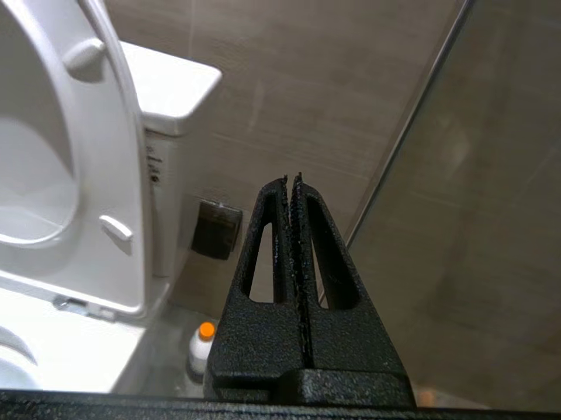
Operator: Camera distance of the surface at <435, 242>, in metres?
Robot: 0.754 m
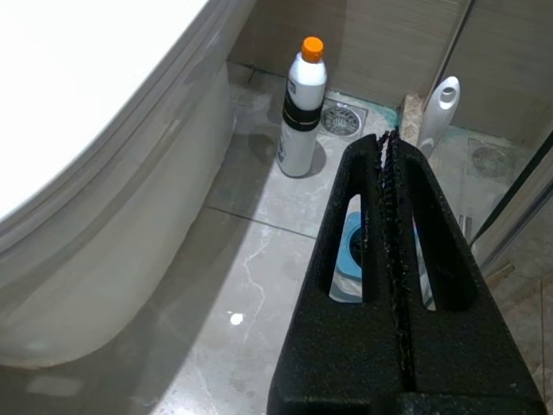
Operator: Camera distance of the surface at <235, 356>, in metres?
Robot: 0.753 m
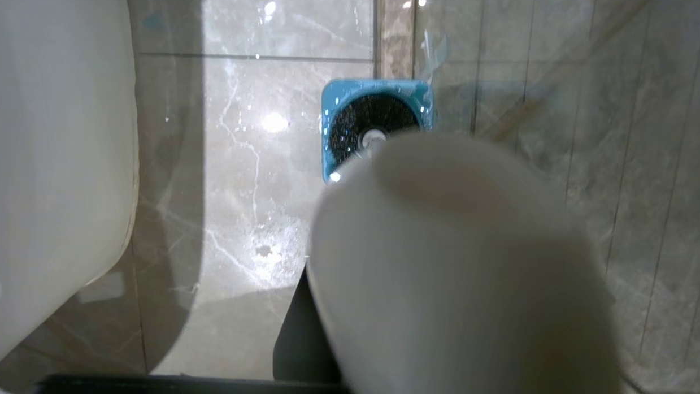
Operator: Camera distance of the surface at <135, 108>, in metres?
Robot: 0.467 m
